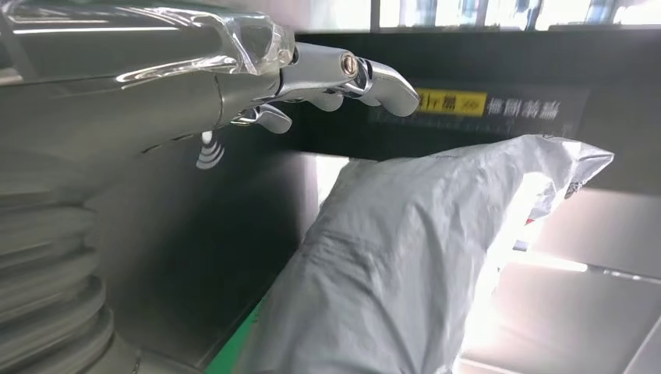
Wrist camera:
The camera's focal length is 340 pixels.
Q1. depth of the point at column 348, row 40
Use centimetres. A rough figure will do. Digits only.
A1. 34

